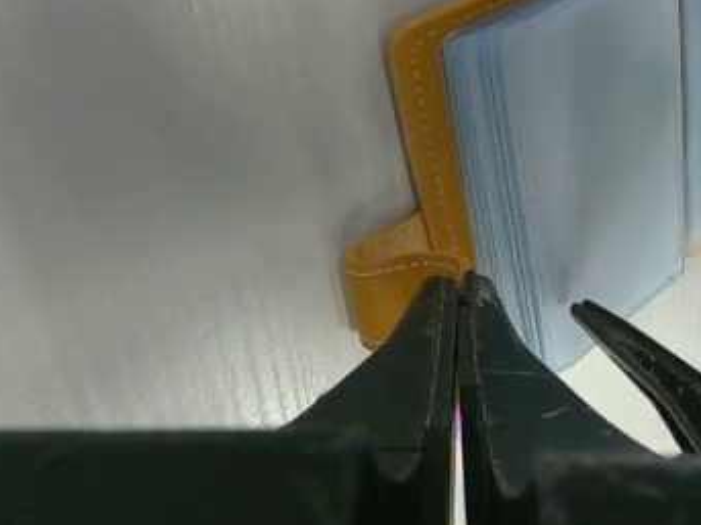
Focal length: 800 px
Need depth of the spot at pixel 695,109 from the camera.

19.6 centimetres

Check whether the distance from the camera to the spot at pixel 618,203 is below 43 centimetres. Return a boolean.

True

How far back from the lens is the spot at pixel 667,97?

18.6 centimetres

What depth does the camera see the spot at pixel 321,133 at?

14.9 centimetres

Looking at this photo, what's the depth of the spot at pixel 665,242?

20.8 centimetres

distance from camera to the spot at pixel 41,82?

11.9 centimetres

